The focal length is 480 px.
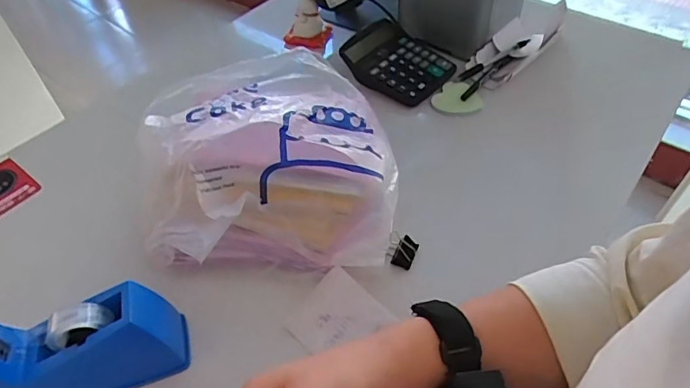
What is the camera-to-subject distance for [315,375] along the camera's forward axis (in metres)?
0.275

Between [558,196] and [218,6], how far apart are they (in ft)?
7.724

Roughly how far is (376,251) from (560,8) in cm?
50.1

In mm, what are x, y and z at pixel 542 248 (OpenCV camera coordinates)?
(400, 109, 965)

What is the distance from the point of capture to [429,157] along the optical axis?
80.0 cm

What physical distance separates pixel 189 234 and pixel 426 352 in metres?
0.251

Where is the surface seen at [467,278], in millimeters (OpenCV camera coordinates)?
(258, 177, 1001)

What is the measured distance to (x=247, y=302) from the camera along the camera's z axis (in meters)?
0.471

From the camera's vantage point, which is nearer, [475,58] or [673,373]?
[673,373]

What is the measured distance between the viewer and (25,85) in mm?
1679

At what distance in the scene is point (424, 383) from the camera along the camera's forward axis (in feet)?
0.998

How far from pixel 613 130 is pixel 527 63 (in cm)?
22.9

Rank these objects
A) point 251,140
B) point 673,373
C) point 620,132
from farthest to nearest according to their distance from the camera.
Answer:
point 620,132, point 251,140, point 673,373

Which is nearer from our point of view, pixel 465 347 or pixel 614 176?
pixel 465 347

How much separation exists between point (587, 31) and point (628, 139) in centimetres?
20.6

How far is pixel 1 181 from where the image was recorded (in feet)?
1.953

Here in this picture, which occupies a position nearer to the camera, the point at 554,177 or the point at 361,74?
the point at 361,74

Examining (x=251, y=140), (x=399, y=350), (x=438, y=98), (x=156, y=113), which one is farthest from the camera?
(x=438, y=98)

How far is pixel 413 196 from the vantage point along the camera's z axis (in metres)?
0.884

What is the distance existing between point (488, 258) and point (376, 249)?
0.581 m

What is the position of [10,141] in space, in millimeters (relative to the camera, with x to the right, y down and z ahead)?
(-1181, -186, 1681)

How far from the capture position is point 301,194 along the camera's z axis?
0.498m

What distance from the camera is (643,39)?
75.2 centimetres
